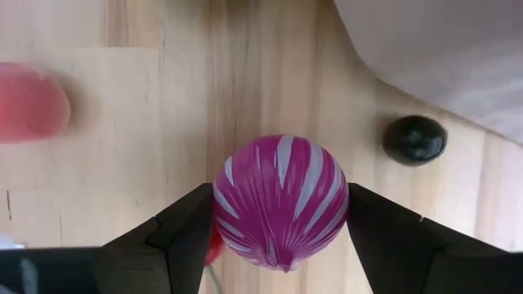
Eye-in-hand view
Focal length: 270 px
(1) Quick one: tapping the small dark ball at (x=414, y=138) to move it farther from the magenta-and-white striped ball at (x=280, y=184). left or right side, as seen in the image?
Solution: left
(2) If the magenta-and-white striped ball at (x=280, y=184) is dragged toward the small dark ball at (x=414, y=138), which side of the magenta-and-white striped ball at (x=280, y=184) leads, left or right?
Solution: right
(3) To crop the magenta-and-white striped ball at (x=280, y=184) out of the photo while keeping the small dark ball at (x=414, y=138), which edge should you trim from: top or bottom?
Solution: bottom
